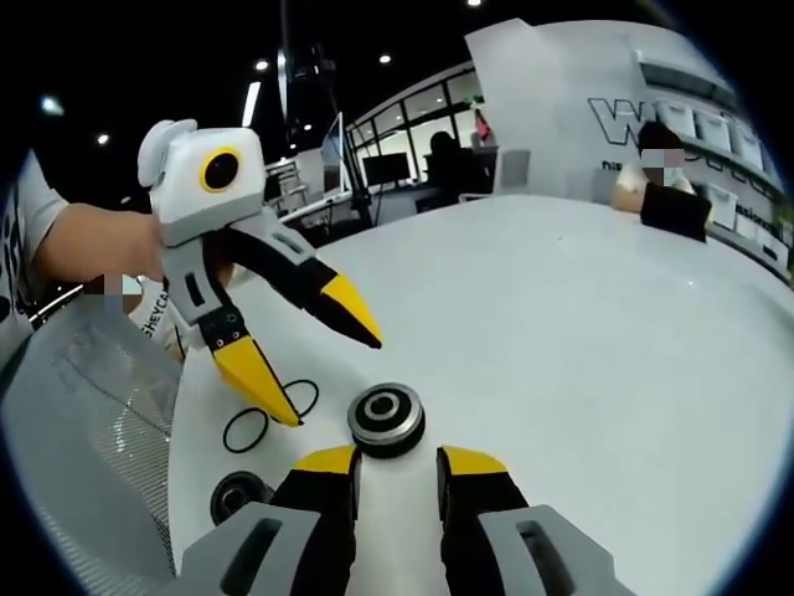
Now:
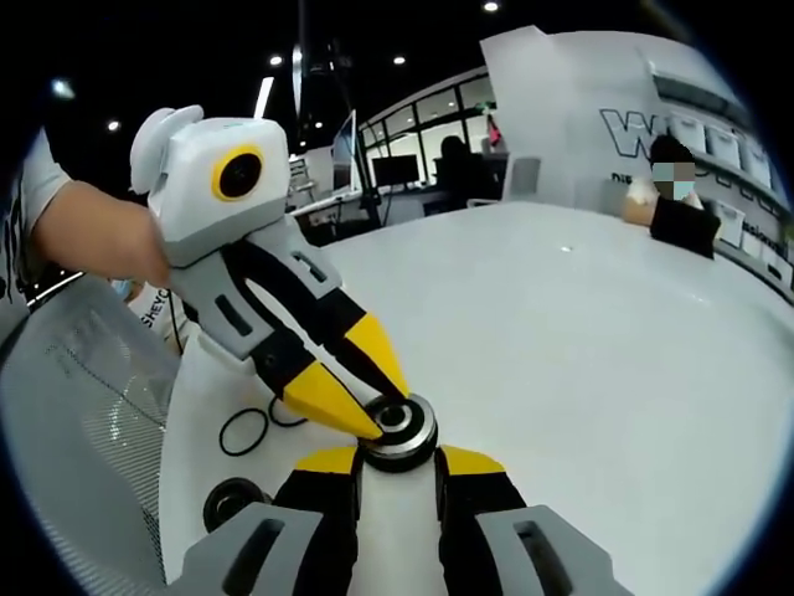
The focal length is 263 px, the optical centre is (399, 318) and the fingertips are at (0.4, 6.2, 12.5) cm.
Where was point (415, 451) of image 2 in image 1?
[404, 436]
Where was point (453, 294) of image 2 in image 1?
[443, 289]
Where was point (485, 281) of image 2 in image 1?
[475, 274]
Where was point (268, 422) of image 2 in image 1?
[268, 420]
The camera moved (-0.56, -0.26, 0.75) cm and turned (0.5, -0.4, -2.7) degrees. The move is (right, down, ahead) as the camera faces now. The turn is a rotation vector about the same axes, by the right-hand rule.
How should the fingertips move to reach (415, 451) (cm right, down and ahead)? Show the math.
Same point in image 1: (404, 436)
Lens distortion: too large to triangulate
Depth by eye: about 11.3 cm
Right of the camera: about 0.8 cm
Down from the camera: about 6.3 cm
From the fingertips = (right, down, depth) - fingertips = (0.8, 6.3, 11.3) - (0.4, 6.2, 12.5) = (0.4, 0.1, -1.2) cm
Between the fingers? yes
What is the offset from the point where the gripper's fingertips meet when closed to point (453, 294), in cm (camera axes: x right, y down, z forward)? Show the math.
Same point in image 1: (443, 289)
Lens distortion: small
Without the rotation = (443, 289) rotated by (-0.5, 0.4, 2.7) degrees = (446, 293)
Shift in x = 446 - 453 = -7 px, too small to triangulate
Depth by eye: about 28.1 cm
Right of the camera = (x - centre x) * depth / focal length = (453 - 399) * 28.1 / 263 = 5.8 cm
Down from the camera = (y - centre y) * depth / focal length = (294 - 318) * 28.1 / 263 = -2.6 cm
From the fingertips = (right, down, depth) - fingertips = (5.8, -2.6, 28.1) - (0.4, 6.2, 12.5) = (5.4, -8.8, 15.6) cm
Between the fingers? no
